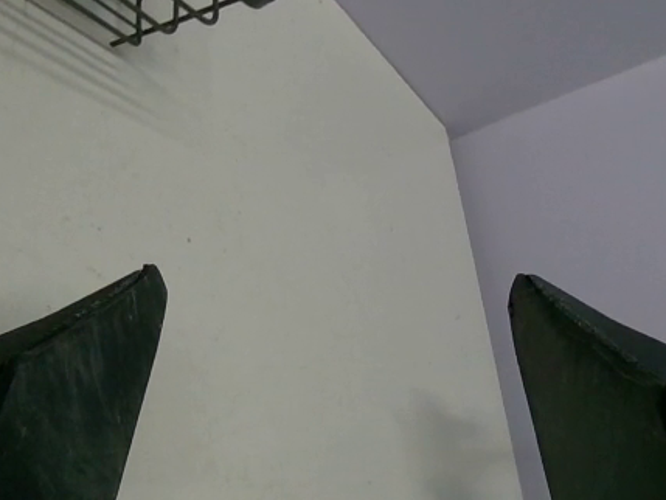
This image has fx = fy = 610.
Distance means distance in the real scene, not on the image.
What distance separates the spot at (73, 263) from the spot at (626, 211)? -> 80.2 centimeters.
What's the camera depth reading for the spot at (315, 388)? -> 45.8 centimeters.
What's the length of the vector from the spot at (576, 184) to the spot at (315, 388)? -> 64.7 centimeters.
If you measured from the camera, would the spot at (73, 263) or the spot at (576, 184) be closer? -> The spot at (73, 263).
